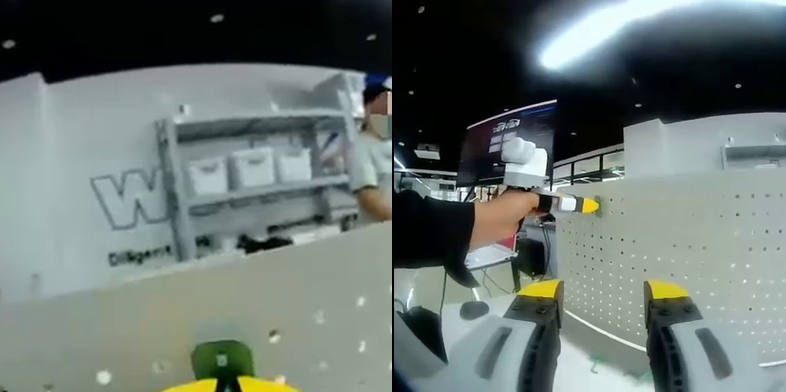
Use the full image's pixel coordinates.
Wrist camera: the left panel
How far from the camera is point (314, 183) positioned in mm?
2309

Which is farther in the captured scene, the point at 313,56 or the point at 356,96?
the point at 313,56

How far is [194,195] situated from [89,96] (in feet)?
4.420

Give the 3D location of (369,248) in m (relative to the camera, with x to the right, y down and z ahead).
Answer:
(0.089, 0.025, 0.142)

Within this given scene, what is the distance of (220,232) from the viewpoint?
254.7cm

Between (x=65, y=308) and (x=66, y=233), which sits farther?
(x=66, y=233)

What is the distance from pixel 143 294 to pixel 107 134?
2.602m

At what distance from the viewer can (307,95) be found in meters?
2.910

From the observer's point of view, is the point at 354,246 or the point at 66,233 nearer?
the point at 354,246

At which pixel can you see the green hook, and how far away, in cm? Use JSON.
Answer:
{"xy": [221, 360], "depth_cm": 10.7}

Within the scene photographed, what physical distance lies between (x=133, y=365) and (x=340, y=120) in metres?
2.789

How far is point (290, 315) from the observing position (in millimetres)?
130

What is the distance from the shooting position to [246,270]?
0.417 feet

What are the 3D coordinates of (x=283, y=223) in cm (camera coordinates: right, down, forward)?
(76.4, 23.2, 265.5)

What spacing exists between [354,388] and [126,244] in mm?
2468

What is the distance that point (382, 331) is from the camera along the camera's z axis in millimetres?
141

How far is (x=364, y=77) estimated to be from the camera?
3.098 meters

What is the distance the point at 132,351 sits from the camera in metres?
0.114
